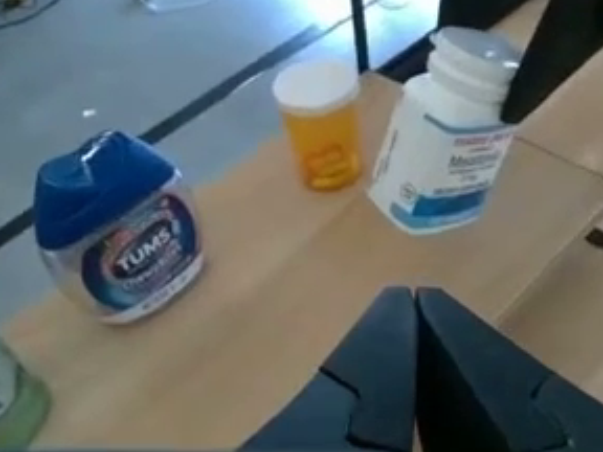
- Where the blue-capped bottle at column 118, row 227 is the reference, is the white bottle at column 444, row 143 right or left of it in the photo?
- Right.
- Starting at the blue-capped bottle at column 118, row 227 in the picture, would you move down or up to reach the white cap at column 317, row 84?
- Up.
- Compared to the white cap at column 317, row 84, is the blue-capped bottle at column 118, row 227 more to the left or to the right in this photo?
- Left.
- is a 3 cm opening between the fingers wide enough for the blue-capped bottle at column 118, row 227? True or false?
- False.
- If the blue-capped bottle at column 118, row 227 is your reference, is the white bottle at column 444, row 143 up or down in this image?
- Up.
